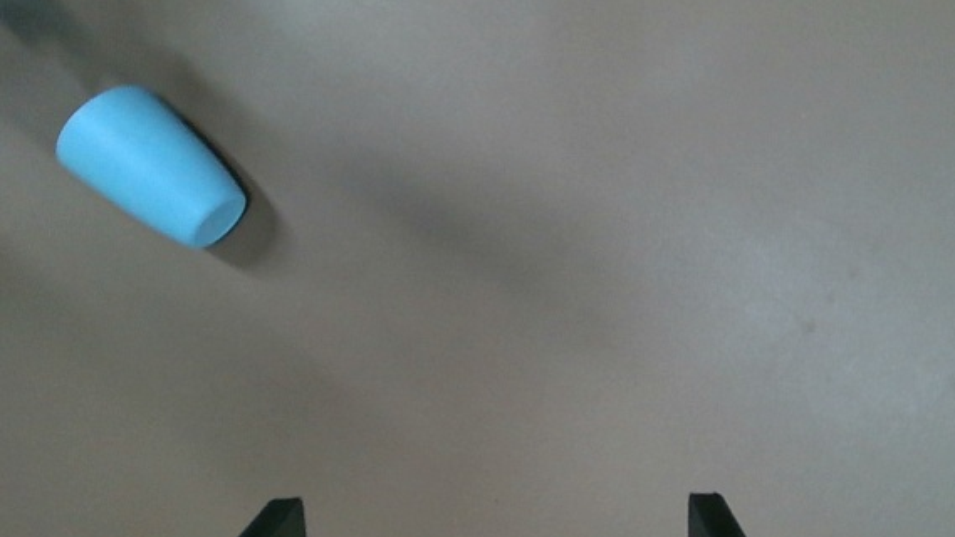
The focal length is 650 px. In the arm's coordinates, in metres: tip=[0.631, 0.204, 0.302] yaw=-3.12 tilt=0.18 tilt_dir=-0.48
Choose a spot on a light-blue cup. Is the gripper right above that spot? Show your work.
Light-blue cup: pixel (125, 145)
Going straight down, the gripper lands at: (590, 340)
Offset right in the picture ≈ -0.305 m
Offset up in the picture ≈ 0.139 m
Picture right, in the arm's axes = (cos(yaw), sin(yaw)) = (cos(-3.12), sin(-3.12)) = (-1.000, -0.022)
Picture up, in the arm's axes = (-sin(yaw), cos(yaw)) = (0.022, -1.000)
Move = offset right × picture right + offset up × picture up = -0.305 × (-1.000, -0.022) + 0.139 × (0.022, -1.000) = (0.308, -0.132) m
Target = tip + move = (0.631, 0.204) + (0.308, -0.132) = (0.939, 0.072) m
Length of the move = √(0.308² + (-0.132)²) = 0.335 m
Lined up (within 0.02 m)? 0.335 ≥ 0.02, so no
